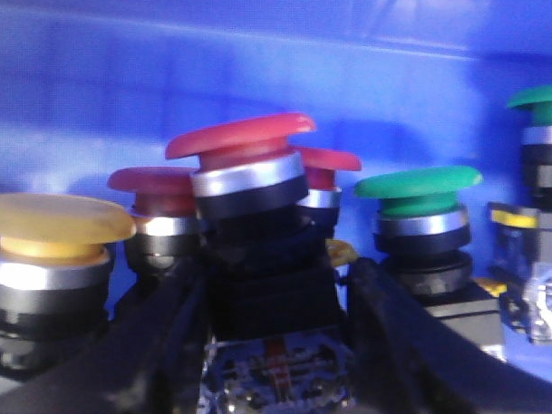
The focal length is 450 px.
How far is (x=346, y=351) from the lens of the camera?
0.105 m

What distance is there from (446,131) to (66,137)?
0.130 metres

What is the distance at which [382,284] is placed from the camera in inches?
3.84

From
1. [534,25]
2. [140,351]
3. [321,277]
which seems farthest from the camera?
[534,25]

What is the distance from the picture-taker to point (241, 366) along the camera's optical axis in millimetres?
104

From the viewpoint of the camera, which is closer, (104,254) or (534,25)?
(104,254)

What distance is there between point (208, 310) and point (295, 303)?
24 mm

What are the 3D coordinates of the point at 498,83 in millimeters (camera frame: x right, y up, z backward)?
(76, 42, -153)

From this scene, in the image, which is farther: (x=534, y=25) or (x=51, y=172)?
(x=51, y=172)

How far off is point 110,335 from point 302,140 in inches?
3.69

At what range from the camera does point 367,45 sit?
15.2 centimetres

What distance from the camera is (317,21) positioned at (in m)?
0.145

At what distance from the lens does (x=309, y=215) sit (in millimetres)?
126

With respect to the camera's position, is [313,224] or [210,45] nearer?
[313,224]

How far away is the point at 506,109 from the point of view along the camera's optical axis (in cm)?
15.3

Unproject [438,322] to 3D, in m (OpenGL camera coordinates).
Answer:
(0.030, -0.021, -0.083)

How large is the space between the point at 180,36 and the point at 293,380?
11.5 centimetres

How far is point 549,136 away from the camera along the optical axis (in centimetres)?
13.6

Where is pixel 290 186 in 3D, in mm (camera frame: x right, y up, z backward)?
(3, 5, -99)

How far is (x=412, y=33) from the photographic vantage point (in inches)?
5.75

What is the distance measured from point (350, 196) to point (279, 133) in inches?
2.49

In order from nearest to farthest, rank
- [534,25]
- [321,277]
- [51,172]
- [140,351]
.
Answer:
[140,351], [321,277], [534,25], [51,172]

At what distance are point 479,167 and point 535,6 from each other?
0.052 meters
